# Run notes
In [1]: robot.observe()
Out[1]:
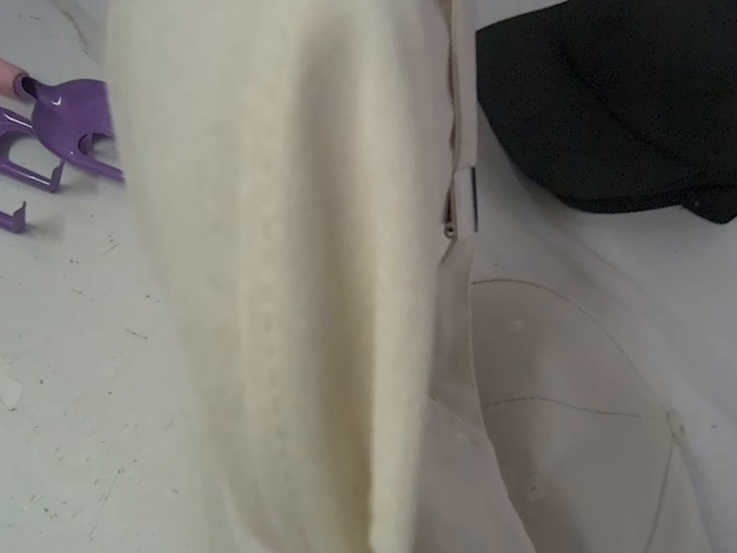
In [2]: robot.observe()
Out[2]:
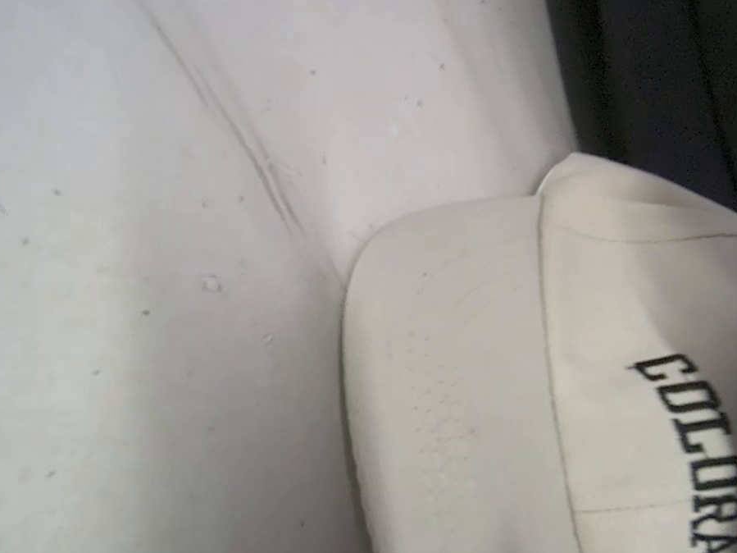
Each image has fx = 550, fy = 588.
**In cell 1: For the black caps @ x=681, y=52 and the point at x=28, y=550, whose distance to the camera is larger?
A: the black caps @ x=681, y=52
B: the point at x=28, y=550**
A: the black caps @ x=681, y=52

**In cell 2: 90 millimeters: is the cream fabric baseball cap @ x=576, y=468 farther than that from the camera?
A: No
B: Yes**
B: Yes

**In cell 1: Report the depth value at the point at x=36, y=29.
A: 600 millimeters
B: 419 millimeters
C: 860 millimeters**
B: 419 millimeters

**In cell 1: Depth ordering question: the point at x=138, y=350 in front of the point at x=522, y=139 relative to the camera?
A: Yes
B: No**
A: Yes

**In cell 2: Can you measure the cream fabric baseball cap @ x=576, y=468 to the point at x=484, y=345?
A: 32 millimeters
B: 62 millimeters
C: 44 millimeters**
C: 44 millimeters

